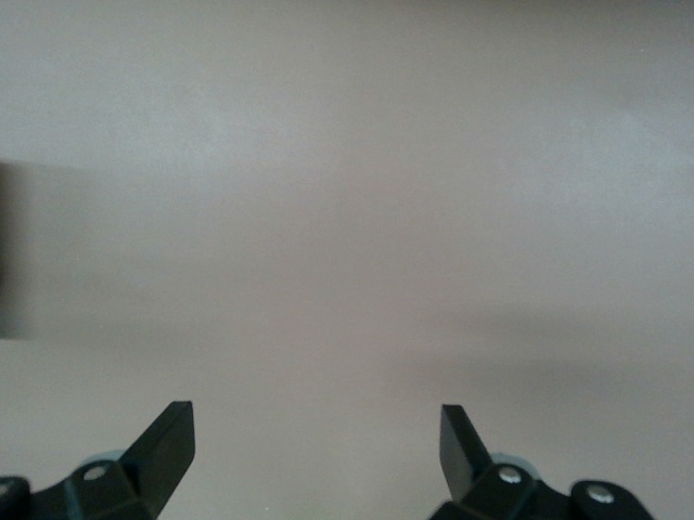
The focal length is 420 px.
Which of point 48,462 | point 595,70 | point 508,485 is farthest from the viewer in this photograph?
point 48,462

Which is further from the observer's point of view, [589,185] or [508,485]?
[589,185]

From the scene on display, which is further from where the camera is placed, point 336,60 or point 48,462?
point 48,462

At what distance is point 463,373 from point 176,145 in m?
0.504

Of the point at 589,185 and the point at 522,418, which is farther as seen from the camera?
the point at 522,418

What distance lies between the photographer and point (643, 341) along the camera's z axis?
0.573 meters

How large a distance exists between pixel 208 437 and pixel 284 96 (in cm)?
49.8

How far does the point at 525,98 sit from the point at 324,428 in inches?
20.82

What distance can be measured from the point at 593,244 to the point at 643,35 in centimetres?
26.5

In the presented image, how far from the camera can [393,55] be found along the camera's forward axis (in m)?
0.534

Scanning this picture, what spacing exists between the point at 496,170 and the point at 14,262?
683 millimetres

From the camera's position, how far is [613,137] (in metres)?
0.537

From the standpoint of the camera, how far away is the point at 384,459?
61.3 centimetres

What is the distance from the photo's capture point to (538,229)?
55.7 cm

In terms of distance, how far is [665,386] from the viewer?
0.580 meters

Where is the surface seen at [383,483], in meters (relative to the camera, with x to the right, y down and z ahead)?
(0.050, 0.330, 0.618)

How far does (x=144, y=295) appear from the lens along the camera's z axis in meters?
0.593

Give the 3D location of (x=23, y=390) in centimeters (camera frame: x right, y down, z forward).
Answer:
(-48.7, 19.3, 62.0)

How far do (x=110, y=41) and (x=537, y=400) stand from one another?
0.758 meters

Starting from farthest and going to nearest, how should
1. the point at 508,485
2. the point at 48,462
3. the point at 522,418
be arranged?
the point at 48,462 > the point at 522,418 > the point at 508,485

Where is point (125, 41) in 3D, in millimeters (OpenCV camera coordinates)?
(-295, -289, 545)

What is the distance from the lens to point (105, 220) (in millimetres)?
580

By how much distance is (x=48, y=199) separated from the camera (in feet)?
1.900
